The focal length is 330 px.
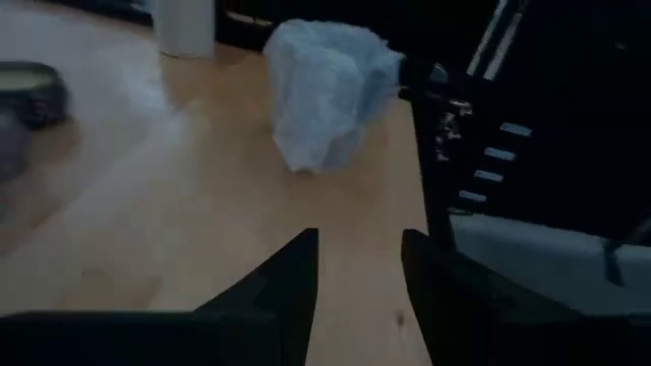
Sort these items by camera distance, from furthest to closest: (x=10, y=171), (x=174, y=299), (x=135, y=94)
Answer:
(x=135, y=94), (x=10, y=171), (x=174, y=299)

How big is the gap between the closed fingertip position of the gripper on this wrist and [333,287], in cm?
10.6

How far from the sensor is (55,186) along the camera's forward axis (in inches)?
8.86

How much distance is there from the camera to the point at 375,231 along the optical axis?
0.824 ft

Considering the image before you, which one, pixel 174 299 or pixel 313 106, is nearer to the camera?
pixel 174 299

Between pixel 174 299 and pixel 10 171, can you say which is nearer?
pixel 174 299

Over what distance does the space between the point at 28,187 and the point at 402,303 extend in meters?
0.259

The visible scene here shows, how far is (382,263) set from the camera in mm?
228

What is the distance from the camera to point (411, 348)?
0.184m

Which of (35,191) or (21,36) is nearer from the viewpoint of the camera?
(35,191)

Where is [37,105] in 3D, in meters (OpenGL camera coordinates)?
(-0.226, 0.063, -0.253)

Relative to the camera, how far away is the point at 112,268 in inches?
7.31

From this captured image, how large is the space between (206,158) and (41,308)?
150 millimetres

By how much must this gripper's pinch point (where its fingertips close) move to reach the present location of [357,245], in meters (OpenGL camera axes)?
(0.011, -0.024, -0.127)

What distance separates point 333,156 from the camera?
288 millimetres

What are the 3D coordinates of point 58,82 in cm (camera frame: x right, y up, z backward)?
(-22.3, 8.5, -27.0)

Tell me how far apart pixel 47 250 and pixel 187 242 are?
7.5 centimetres

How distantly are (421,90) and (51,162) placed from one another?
1.455ft

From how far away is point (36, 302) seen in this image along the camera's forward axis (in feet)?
0.537

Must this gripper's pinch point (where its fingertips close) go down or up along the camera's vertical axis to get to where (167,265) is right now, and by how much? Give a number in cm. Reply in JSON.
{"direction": "down", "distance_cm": 2.9}

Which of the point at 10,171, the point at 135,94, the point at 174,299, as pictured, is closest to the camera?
the point at 174,299

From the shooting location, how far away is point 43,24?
430mm

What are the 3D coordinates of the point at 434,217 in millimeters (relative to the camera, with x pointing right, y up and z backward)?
(90, -26, -276)

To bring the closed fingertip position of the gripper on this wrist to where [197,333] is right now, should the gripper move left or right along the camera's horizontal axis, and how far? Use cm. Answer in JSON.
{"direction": "left", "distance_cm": 2.4}

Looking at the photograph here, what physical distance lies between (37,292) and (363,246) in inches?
7.44

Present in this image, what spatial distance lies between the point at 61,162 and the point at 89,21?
344 millimetres

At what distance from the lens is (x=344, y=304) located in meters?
0.198
